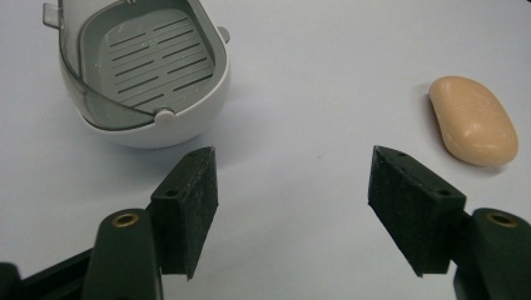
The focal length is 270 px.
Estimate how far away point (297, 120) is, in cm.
20.8
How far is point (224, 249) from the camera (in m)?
0.14
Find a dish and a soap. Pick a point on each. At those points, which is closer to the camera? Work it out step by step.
Dish: at (144, 75), depth: about 17.0 cm
Soap: at (472, 120), depth: about 20.2 cm
Compare the depths: 17.0 < 20.2
Answer: dish
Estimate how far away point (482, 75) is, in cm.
28.6
